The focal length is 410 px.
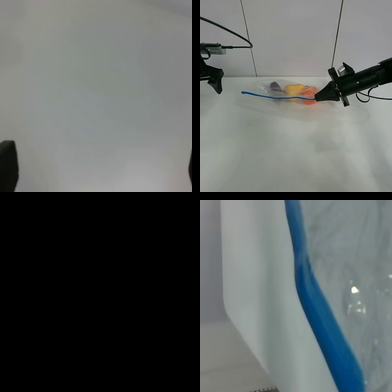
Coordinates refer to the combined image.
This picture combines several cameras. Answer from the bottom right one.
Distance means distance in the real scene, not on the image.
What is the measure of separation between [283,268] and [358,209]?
14.1cm

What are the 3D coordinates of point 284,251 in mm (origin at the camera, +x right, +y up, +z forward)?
(-11, 46, 426)

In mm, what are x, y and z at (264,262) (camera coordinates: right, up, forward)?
(-36, 40, 486)

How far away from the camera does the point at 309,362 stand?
398mm

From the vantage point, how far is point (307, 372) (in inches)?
15.99

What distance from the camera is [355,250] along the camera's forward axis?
1.047 ft

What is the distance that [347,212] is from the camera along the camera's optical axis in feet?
1.072

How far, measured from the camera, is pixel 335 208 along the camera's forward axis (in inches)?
13.45

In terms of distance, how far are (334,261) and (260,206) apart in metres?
0.172

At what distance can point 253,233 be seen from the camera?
0.511 metres

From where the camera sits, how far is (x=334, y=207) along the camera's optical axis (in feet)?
1.125

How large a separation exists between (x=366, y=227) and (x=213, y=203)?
0.386 m

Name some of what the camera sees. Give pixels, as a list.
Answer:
- blue strip (307,277)

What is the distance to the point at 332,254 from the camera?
1.137ft

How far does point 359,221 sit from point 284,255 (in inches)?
5.17
